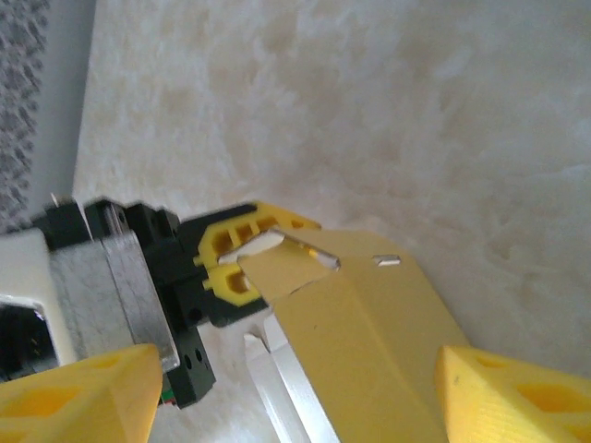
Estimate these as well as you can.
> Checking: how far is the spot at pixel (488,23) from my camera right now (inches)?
8.7 in
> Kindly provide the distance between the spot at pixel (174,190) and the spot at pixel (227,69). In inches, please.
5.5 in
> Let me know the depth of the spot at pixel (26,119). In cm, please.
52.6 cm
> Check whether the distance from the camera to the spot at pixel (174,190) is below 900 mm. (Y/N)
Y
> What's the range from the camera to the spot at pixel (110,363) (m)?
0.080 m
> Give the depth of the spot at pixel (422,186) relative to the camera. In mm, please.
246 mm
